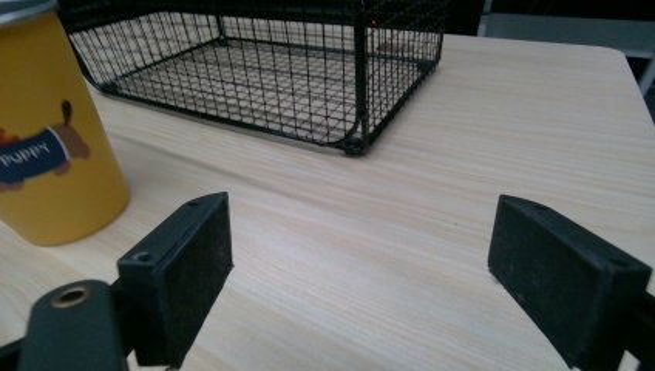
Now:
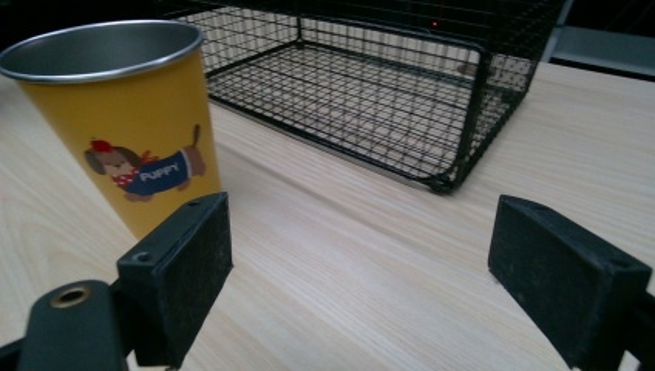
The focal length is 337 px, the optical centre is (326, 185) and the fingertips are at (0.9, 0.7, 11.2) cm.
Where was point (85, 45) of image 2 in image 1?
out of view
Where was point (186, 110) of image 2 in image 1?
[49, 84]
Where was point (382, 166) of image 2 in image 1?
[294, 137]
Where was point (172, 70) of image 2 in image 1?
[20, 35]
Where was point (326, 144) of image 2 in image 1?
[240, 125]
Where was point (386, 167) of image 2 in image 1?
[298, 138]
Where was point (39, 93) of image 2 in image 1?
out of view
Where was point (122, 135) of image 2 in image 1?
out of view
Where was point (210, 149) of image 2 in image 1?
[98, 133]
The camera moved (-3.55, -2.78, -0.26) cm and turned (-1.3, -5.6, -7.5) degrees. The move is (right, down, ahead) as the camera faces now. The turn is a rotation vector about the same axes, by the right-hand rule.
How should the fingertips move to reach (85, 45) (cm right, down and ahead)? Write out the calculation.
In image 1: out of view, so can't triangulate
Depth by eye ≈ 18.2 cm
Right of the camera ≈ -13.2 cm
Down from the camera ≈ -7.6 cm
Offset = (right, down, depth) − fingertips = (-13.2, -7.6, 18.2) − (0.9, 0.7, 11.2) = (-14.1, -8.3, 7.0) cm
Would closing now pinch that exact spot? no
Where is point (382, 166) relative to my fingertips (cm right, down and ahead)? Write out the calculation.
In image 1: (294, 137)
Lens distortion: small
Without the rotation = (294, 137) rotated by (1.3, 5.6, 7.5) degrees = (334, 128)
Parallax in x = 334 − 382 = -48 px
Pixels from centre = 334 − 326 = 8 px
Depth = (focal length × move right − pixels from centre × move ahead) / parallax = (337 × (-3.55) − 8 × (-0.26)) / (-48) = (-1196.35 − (-2.08)) / (-48) = -1194.27 / (-48) = 24.9 cm
Right of the camera = (x − centre x) × depth / focal length = (382 − 326) × 24.9 / 337 = 4.1 cm
Down from the camera = (y − centre y) × depth / focal length = (166 − 185) × 24.9 / 337 = -1.4 cm
Offset = (right, down, depth) − fingertips = (4.1, -1.4, 24.9) − (0.9, 0.7, 11.2) = (3.2, -2.1, 13.7) cm
Would closing now pinch that exact spot? no
